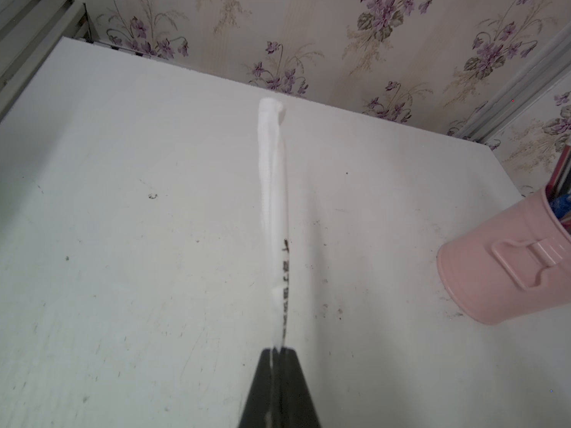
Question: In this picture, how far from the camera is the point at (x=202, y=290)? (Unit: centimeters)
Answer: around 20.1 centimeters

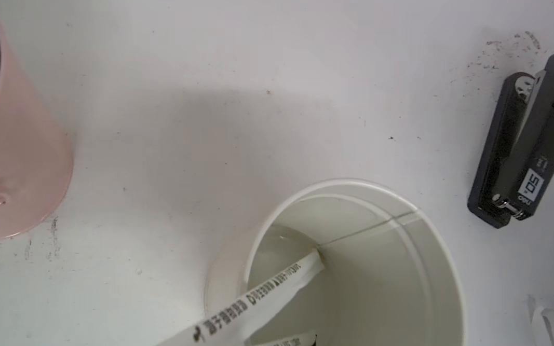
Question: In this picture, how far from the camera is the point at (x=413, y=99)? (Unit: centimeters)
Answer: around 33.7 centimeters

